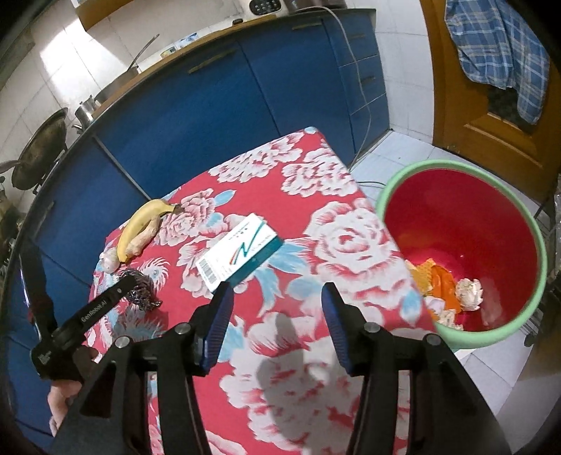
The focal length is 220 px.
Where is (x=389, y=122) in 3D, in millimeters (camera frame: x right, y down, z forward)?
(671, -662, 1058)

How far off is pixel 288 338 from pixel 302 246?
0.093 meters

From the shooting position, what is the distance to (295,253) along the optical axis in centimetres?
21.4

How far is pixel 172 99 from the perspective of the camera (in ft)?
1.418

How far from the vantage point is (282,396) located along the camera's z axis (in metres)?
0.136

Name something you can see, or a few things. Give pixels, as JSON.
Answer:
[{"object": "checked cloth", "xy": [498, 53]}]

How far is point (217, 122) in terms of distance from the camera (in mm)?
546

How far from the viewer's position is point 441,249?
348mm

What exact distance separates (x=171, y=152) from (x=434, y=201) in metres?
0.614

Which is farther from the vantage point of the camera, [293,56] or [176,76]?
[293,56]

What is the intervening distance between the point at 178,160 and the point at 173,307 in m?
0.452

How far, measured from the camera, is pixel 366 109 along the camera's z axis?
2.896 ft

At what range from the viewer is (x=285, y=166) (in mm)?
309

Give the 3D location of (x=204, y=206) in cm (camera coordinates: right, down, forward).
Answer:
(-11.7, -4.0, 32.5)

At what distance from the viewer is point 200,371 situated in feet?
0.207

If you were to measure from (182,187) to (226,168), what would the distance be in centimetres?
10.6

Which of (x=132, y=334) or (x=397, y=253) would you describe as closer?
(x=397, y=253)

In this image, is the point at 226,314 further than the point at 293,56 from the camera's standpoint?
No
